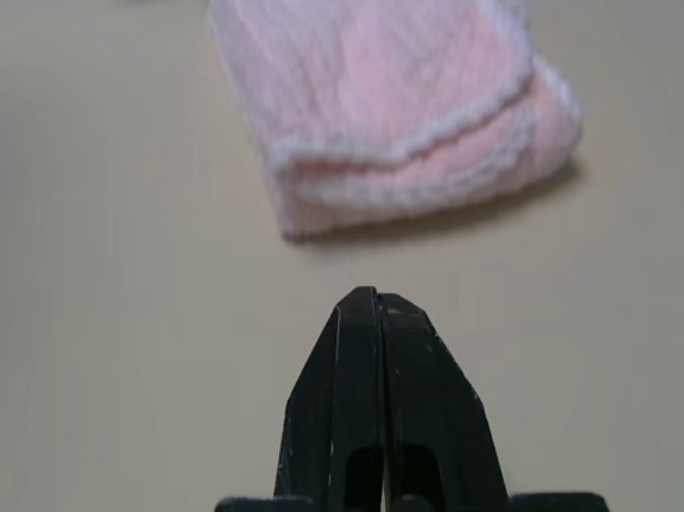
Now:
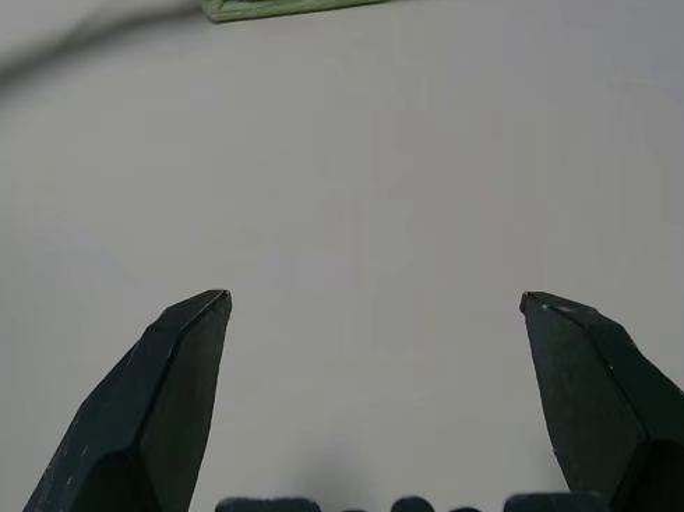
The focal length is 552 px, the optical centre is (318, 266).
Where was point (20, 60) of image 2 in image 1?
out of view
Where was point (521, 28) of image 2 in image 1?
out of view
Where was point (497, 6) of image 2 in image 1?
out of view
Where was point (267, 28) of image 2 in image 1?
out of view
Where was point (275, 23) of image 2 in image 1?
out of view
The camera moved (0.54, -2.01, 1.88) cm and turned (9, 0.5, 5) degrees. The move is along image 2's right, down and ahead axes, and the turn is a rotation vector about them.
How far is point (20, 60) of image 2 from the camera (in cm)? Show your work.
In image 1: out of view, so can't triangulate
Depth by eye ≈ 42.0 cm
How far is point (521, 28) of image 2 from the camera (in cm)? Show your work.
In image 1: out of view, so can't triangulate
Depth by eye ≈ 42.0 cm
